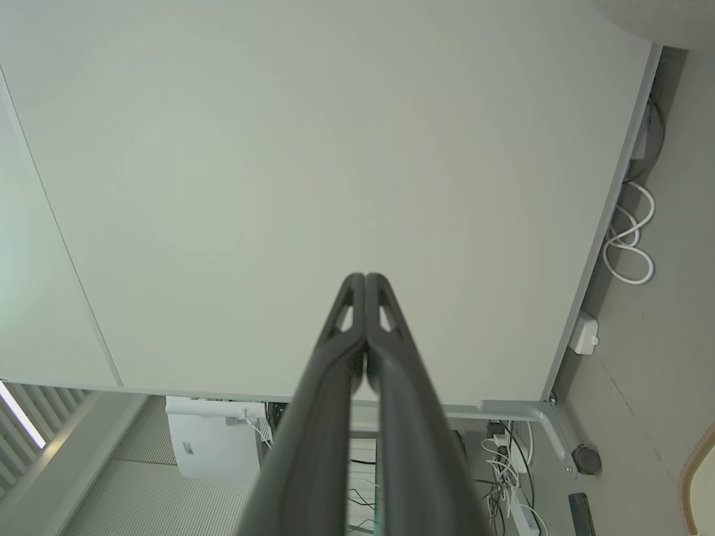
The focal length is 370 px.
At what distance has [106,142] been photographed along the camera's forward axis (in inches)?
27.74

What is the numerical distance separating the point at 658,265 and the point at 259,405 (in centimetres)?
122.8

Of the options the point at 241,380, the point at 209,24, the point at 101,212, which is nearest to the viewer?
the point at 209,24

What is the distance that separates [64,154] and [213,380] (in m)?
0.639

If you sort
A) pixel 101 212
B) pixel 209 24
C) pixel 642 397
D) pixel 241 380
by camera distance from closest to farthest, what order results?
pixel 209 24
pixel 642 397
pixel 101 212
pixel 241 380

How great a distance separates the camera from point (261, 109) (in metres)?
0.661

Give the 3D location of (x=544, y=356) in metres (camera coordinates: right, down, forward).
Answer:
(0.470, 0.224, 0.902)

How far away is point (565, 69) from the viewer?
1.954ft

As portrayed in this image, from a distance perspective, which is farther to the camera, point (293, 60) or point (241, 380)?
point (241, 380)

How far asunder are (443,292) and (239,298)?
0.478 meters

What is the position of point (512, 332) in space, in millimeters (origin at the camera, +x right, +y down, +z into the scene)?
(371, 156, 870)

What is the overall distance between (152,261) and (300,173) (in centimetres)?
41.1

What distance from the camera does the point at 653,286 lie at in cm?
67.0

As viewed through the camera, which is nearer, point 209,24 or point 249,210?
point 209,24

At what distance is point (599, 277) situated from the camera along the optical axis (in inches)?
33.27

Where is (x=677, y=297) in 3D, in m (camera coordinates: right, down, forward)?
(0.563, 0.052, 0.611)

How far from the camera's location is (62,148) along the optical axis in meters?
0.713

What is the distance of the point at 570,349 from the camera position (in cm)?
98.2

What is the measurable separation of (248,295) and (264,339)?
13.4cm

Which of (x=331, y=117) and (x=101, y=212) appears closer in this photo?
(x=331, y=117)

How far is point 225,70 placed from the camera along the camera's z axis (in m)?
0.632

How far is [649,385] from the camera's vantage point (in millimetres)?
672

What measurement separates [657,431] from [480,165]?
60.1 centimetres
